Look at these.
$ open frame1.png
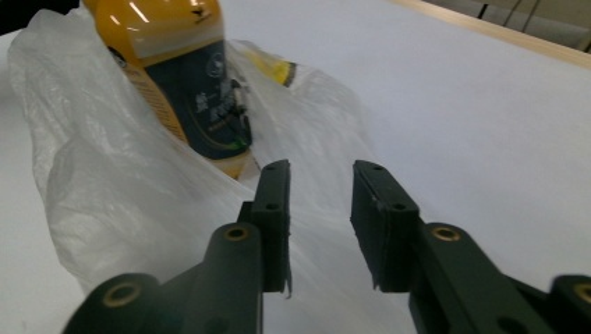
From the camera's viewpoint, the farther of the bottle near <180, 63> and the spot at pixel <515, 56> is the spot at pixel <515, 56>.
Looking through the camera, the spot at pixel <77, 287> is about 189 mm away.
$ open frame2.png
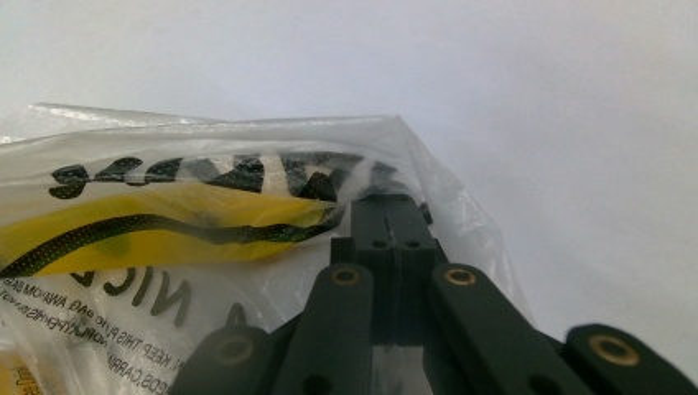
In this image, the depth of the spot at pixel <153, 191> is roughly 109 mm.
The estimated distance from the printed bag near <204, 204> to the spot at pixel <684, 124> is 150 mm.
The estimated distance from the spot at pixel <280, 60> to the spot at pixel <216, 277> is 100 mm.
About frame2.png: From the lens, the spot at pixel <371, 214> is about 93 mm away.
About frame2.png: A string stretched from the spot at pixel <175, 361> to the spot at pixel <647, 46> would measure 180 mm.
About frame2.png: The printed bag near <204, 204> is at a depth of 106 mm.
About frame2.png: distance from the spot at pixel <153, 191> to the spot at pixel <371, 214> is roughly 68 mm
